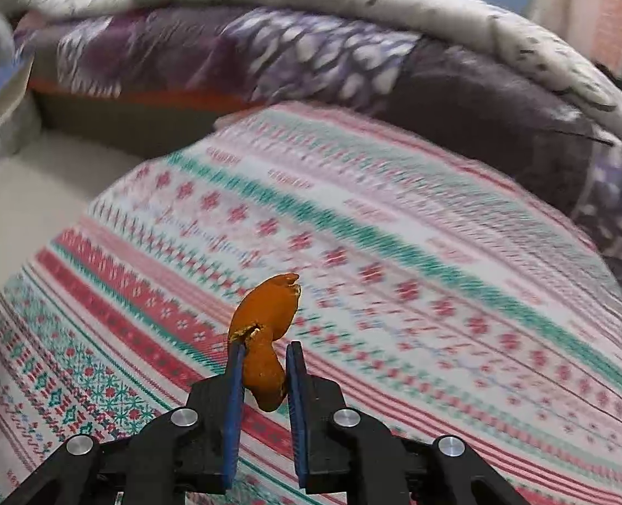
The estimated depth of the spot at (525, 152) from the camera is 34.2 centimeters.
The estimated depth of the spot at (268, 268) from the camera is 25.4 centimeters.
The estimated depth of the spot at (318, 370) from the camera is 20.7 centimeters.
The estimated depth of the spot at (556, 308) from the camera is 24.4 centimeters.
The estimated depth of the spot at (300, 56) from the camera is 41.5 centimeters.
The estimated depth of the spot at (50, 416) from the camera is 16.0 centimeters.
